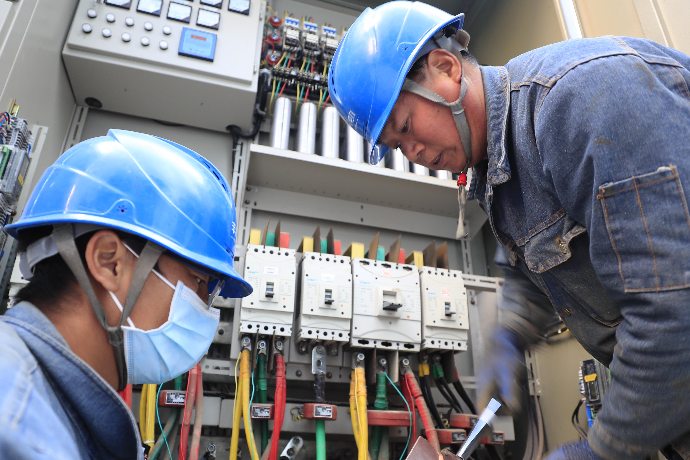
[request] Determine the distance from the denim jacket sleeve at [653, 239] to the yellow electrical cable at [247, 415]. Answer in cm.
[reply] 88.5 cm
[request] Which has more distance from the camera: the denim jacket sleeve at [653, 239] or the blue hard hat at [143, 199]?
[reply] the blue hard hat
